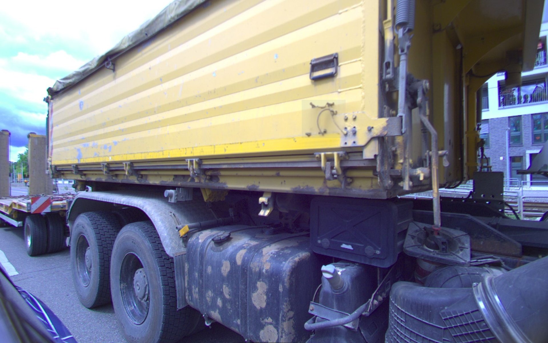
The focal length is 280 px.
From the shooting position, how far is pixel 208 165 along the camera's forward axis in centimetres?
163

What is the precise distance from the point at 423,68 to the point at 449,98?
0.55 ft

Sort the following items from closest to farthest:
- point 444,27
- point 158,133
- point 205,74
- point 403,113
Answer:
1. point 444,27
2. point 403,113
3. point 205,74
4. point 158,133

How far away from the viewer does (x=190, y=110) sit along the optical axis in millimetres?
1949

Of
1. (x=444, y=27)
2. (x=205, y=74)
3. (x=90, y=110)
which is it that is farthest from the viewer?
(x=90, y=110)

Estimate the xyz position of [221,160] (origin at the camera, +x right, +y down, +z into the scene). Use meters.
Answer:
(-0.30, -0.06, 1.80)

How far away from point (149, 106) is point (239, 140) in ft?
2.23

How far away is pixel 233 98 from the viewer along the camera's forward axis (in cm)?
187

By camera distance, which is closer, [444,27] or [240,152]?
[444,27]

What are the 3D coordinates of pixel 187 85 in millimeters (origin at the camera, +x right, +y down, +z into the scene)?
(-473, -479, 1646)

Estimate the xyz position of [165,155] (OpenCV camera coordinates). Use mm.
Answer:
(-806, -112, 2207)

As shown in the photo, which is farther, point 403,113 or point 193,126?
point 193,126

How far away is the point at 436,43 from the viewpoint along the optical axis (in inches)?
46.6

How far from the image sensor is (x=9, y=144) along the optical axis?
1183 cm

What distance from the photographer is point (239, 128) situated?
187 cm

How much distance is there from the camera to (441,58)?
1.15m

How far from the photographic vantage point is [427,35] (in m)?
1.15

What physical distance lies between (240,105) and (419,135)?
110cm

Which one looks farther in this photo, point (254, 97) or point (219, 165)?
point (254, 97)

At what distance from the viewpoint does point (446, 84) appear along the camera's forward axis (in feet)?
3.67

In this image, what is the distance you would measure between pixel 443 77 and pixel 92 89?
3096mm

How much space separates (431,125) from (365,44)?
44cm

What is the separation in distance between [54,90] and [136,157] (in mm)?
2479
